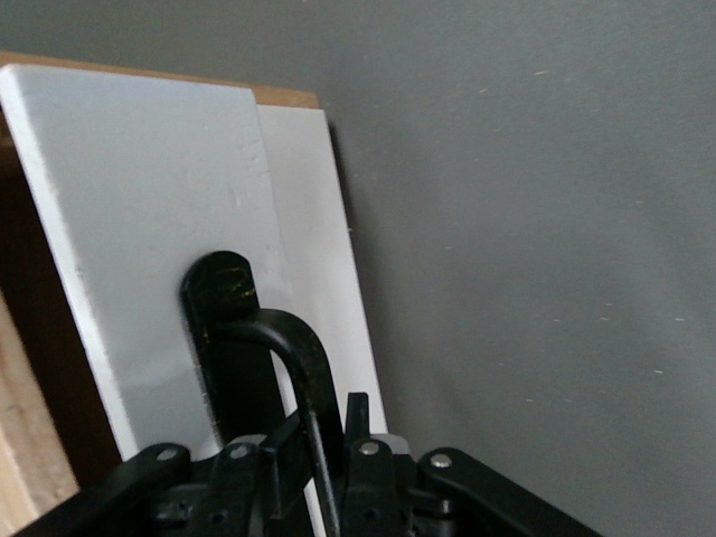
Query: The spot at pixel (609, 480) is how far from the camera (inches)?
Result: 10.3in
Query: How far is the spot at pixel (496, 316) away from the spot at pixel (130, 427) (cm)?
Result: 20.5cm
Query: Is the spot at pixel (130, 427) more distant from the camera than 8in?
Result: Nope
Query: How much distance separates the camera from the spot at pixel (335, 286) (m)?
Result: 0.264m
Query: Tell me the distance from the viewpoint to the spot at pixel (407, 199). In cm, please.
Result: 26.8cm
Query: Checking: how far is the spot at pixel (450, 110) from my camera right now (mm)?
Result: 242mm
